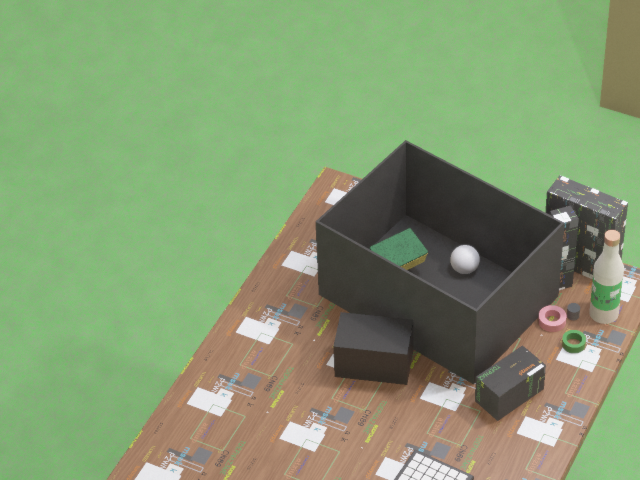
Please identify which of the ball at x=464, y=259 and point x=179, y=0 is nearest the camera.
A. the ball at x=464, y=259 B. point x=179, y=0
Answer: A. the ball at x=464, y=259
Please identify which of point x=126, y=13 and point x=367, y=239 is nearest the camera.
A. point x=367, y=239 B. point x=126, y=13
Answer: A. point x=367, y=239
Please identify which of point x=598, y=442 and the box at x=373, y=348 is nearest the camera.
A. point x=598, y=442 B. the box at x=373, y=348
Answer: B. the box at x=373, y=348
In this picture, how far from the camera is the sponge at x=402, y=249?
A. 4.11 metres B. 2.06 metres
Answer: A. 4.11 metres
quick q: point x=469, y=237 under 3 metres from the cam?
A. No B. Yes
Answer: A. No
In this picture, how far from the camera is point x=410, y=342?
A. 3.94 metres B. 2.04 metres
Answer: A. 3.94 metres
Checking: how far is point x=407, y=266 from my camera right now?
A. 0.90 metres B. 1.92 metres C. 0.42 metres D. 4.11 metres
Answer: D. 4.11 metres
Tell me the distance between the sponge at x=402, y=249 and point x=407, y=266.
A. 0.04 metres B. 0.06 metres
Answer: A. 0.04 metres
